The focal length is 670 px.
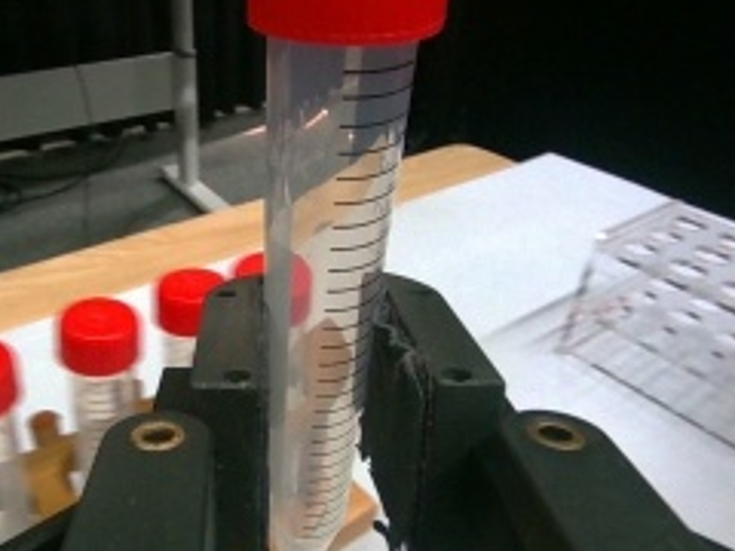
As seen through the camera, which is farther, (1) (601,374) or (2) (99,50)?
(2) (99,50)

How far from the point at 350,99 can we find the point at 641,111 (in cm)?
118.4

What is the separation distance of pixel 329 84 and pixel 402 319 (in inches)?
1.36

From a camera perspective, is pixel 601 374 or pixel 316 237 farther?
pixel 601 374

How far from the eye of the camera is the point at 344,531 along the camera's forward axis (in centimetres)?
25.6

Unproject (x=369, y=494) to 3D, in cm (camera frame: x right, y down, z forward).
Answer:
(0.0, 9.2, 28.0)

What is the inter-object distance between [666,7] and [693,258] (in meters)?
0.857

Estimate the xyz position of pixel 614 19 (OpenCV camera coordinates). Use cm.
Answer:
(38.3, -40.5, 115.7)

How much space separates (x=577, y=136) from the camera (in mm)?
1275

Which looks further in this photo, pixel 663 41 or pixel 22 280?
pixel 663 41

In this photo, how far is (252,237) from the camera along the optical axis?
509mm

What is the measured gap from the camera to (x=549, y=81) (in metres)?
1.309

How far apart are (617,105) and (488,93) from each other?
1.141ft

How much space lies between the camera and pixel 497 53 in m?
1.424

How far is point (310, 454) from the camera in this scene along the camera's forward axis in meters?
0.093

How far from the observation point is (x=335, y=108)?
0.066 meters

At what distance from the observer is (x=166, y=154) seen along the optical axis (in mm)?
2113
